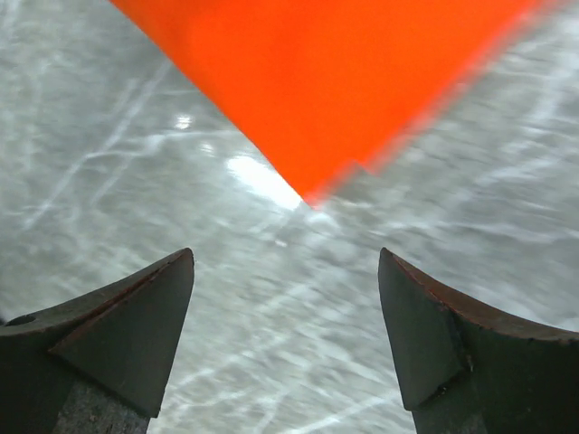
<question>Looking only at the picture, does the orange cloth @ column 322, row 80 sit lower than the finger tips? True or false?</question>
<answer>False</answer>
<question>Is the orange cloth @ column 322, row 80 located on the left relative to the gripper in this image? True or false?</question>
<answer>False</answer>
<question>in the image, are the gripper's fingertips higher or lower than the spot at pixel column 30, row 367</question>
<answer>Higher</answer>
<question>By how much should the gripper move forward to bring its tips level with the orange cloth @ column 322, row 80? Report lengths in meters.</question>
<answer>0.124 m</answer>
